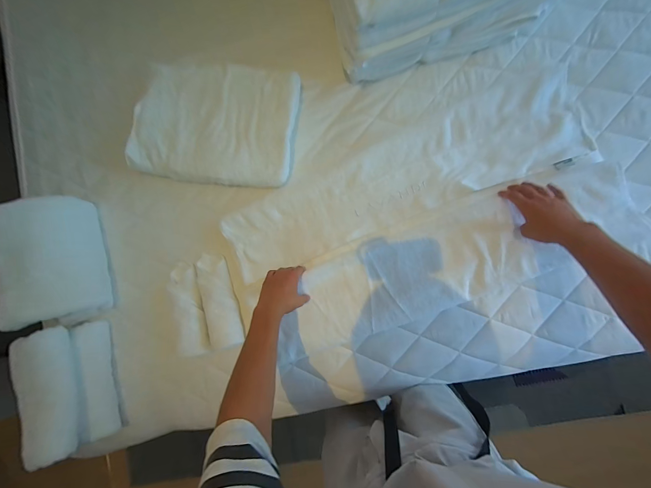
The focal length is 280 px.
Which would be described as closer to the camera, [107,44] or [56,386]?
[56,386]

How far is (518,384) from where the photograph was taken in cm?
116.2

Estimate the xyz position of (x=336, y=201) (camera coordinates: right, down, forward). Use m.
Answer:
(0.024, -0.094, 0.616)

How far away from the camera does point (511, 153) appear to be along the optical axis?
0.570 metres

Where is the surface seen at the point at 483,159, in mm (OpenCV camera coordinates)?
(331, -177, 579)

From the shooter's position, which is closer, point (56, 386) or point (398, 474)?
point (398, 474)

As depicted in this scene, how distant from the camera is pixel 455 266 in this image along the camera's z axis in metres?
0.566

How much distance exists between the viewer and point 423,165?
1.947 feet

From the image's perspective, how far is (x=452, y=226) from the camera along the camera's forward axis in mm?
573

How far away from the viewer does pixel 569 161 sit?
0.554 meters

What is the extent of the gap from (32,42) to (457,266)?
4.231 feet

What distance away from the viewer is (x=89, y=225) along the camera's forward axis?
70.2cm

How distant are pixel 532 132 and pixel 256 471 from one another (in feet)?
2.372

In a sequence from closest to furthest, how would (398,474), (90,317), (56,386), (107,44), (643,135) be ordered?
1. (398,474)
2. (643,135)
3. (56,386)
4. (90,317)
5. (107,44)

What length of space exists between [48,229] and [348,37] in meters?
0.790

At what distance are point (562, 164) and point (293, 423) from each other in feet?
4.466

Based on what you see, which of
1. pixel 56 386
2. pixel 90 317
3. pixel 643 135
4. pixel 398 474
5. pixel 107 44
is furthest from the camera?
pixel 107 44

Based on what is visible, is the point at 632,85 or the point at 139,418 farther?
the point at 139,418

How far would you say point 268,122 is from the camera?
616 mm

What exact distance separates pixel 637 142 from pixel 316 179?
65.2cm

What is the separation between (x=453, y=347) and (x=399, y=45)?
61.9 centimetres

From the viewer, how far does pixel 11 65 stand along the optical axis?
83.6 centimetres

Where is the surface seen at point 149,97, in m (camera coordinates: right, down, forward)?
(-0.426, -0.354, 0.668)
